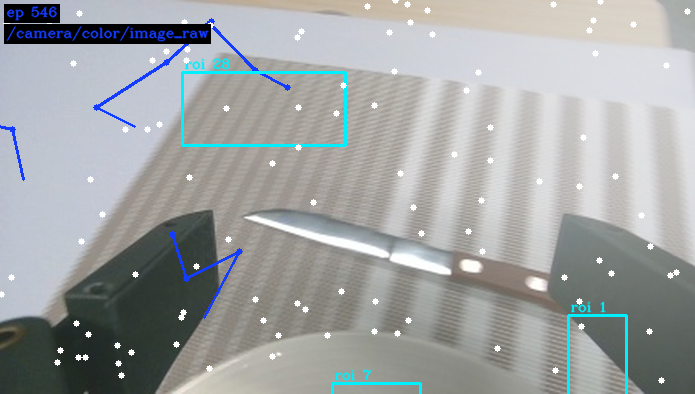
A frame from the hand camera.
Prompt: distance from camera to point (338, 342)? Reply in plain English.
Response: The distance from the camera to point (338, 342) is 12.7 centimetres.

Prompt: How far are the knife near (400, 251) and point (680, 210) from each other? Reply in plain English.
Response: The segment joining the knife near (400, 251) and point (680, 210) has a length of 13.0 centimetres.

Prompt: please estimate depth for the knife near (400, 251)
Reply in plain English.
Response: The depth of the knife near (400, 251) is 16.6 centimetres.

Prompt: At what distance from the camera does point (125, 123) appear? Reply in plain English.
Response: Point (125, 123) appears at a camera distance of 23.3 centimetres.

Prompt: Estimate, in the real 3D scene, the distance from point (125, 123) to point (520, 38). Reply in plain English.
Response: The straight-line distance between point (125, 123) and point (520, 38) is 26.2 centimetres.

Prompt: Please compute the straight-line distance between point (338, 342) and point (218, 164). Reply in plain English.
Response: Taking depth into account, point (338, 342) and point (218, 164) are 12.6 centimetres apart.

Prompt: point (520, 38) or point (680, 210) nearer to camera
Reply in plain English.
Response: Of point (520, 38) and point (680, 210), the shallower in depth is point (680, 210).

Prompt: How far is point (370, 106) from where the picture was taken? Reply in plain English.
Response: In this image, the depth of point (370, 106) is roughly 21.2 centimetres.

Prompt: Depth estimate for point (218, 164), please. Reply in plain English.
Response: The camera sees point (218, 164) at a depth of 20.5 centimetres.

